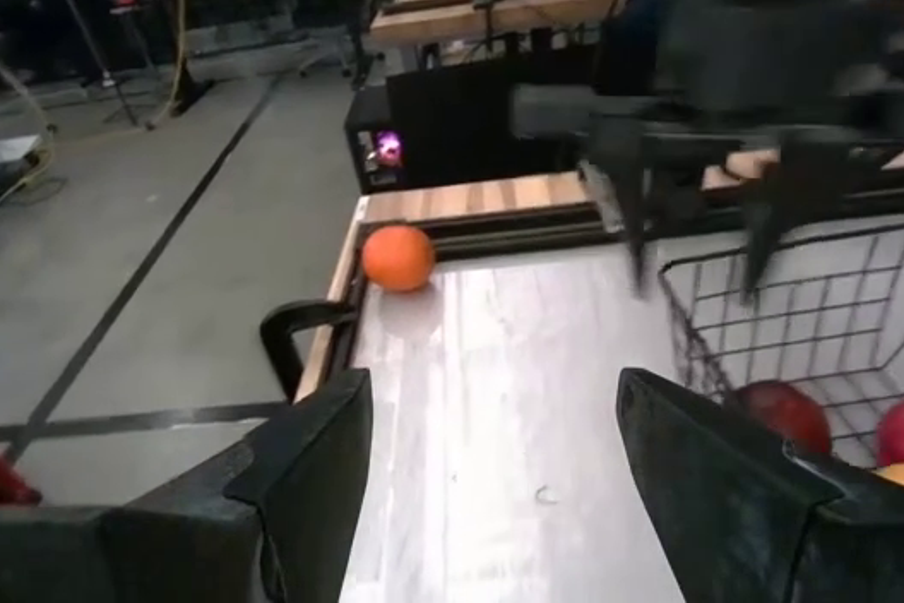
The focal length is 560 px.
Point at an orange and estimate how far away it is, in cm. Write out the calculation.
Position in the image: (398, 250)
Edges: (362, 257), (434, 257)
Size in pixels = 434 − 362 = 72 px
Real size ≈ 7.6 cm
Distance = focal length × real size / size in pixels = 560 × 7.6 / 72 = 59.1 cm
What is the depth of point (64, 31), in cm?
417.6
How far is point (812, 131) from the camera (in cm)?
23.6
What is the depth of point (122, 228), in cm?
277.3
